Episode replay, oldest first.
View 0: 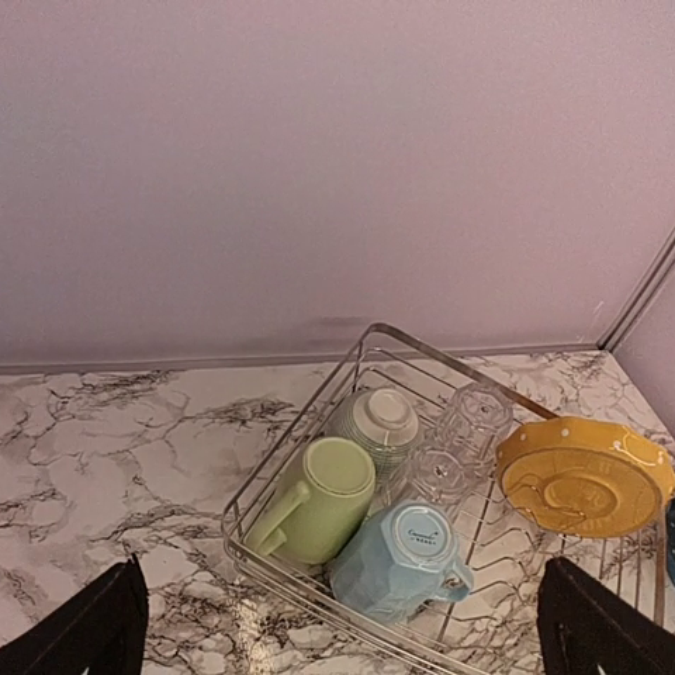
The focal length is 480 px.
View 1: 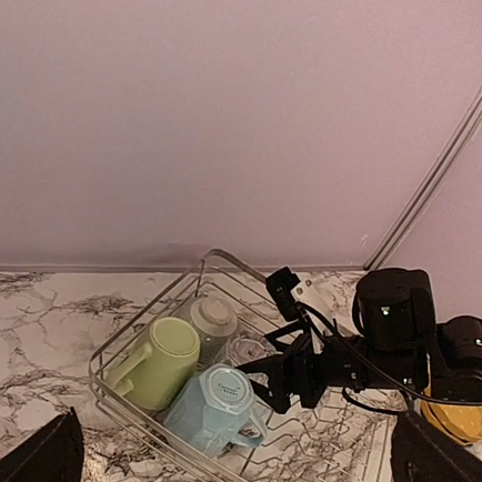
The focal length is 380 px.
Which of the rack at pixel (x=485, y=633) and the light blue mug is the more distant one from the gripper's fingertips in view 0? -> the rack
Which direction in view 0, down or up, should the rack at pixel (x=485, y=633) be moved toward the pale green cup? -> up
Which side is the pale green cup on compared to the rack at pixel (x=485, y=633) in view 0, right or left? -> left
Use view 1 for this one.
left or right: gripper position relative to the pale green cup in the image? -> right
